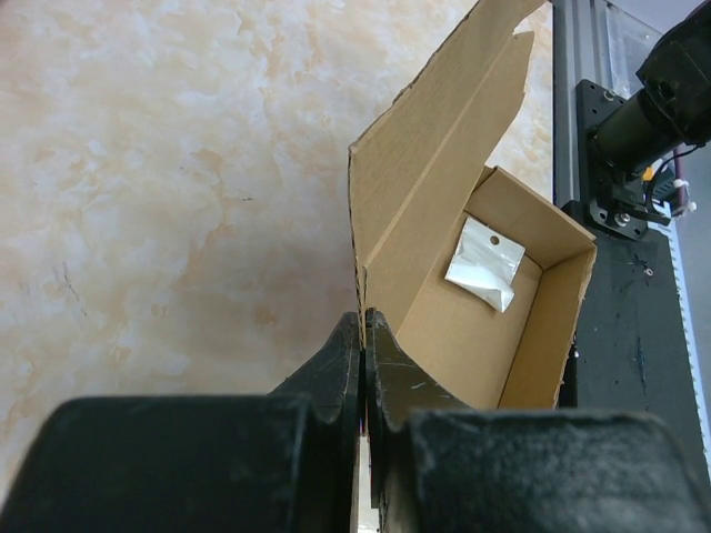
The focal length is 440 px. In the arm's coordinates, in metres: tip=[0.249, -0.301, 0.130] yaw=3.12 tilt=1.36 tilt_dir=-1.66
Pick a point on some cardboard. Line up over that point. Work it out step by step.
Cardboard: at (364, 319)
Where the gripper would land: (302, 389)
Gap right in the picture ≈ -0.005 m (measured parallel to the ground, though from here the point appears right of the landing spot)
Gap up in the picture ≈ -0.004 m
Picture right, in the arm's axes = (cos(yaw), sin(yaw)) = (cos(3.12), sin(3.12)) = (-1.000, 0.022)
Picture up, in the arm's axes = (-sin(yaw), cos(yaw)) = (-0.022, -1.000)
Move = gap right × picture right + gap up × picture up = -0.005 × (-1.000, 0.022) + (-0.004) × (-0.022, -1.000) = (0.005, 0.004) m
Target = tip + move = (0.249, -0.301) + (0.005, 0.004) = (0.254, -0.297) m
Distance to move = √(0.005² + 0.004²) = 0.006 m
Lined up to begin with (within 0.02 m)? 0.006 < 0.02, so yes
